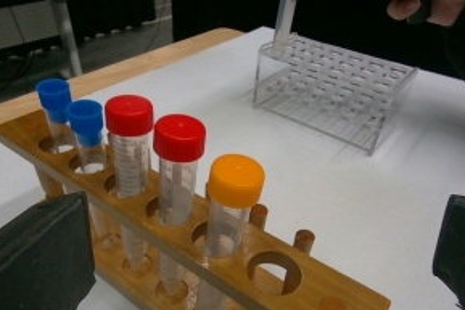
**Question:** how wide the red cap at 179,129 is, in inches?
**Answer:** 0.8 in

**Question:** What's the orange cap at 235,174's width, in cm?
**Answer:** 2.0 cm

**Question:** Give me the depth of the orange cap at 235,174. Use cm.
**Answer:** 13.0 cm

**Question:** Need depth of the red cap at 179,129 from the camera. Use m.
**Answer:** 0.140 m

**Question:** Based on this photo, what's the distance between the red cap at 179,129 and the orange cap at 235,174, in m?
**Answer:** 0.031 m

